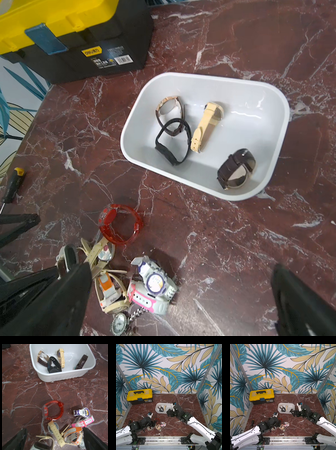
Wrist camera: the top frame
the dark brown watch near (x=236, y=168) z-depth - 24.9cm
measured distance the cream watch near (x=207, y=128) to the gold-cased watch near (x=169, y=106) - 9.2cm
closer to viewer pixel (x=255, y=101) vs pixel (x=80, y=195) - Pixel (x=255, y=101)
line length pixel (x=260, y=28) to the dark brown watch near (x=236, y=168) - 29.6cm
